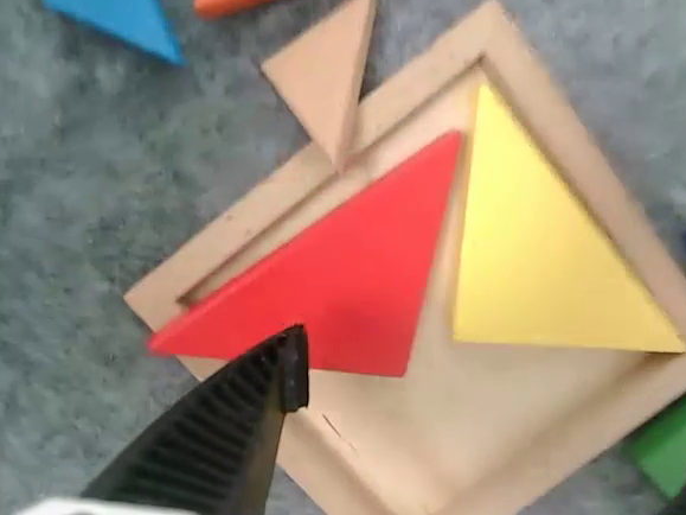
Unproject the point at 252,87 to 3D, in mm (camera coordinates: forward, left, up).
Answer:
(148, 25, 47)

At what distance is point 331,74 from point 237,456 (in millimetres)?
95

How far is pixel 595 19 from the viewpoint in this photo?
15.8cm

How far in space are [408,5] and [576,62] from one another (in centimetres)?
5.2

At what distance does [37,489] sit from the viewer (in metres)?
0.161

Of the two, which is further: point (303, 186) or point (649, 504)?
point (649, 504)

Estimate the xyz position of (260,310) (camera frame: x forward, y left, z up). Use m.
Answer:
(0.152, 0.023, -0.015)

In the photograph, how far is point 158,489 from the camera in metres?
0.079

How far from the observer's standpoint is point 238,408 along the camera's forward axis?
0.099 m

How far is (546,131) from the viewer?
0.487ft

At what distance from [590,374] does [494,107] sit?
3.44 inches

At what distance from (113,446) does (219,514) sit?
0.100 metres

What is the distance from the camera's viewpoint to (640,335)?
0.539ft

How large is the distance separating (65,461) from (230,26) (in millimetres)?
134

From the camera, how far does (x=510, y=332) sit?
0.162 meters

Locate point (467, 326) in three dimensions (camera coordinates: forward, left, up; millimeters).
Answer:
(161, -37, -21)

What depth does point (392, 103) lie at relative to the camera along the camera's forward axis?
0.477 ft

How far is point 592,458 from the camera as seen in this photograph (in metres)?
0.177

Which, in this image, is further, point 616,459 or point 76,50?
point 616,459

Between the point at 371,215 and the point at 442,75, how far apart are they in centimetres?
4.2

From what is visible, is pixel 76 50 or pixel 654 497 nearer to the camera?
pixel 76 50
